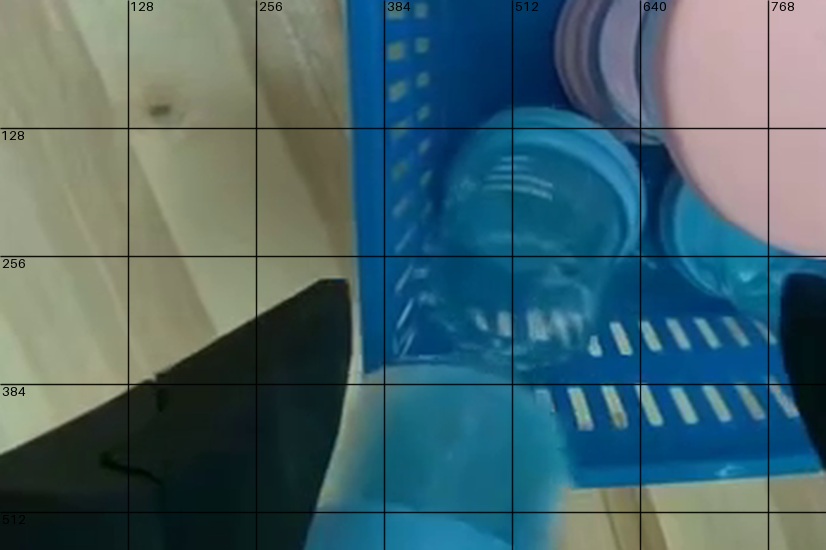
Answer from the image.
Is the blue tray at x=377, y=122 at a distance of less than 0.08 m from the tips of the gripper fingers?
Yep
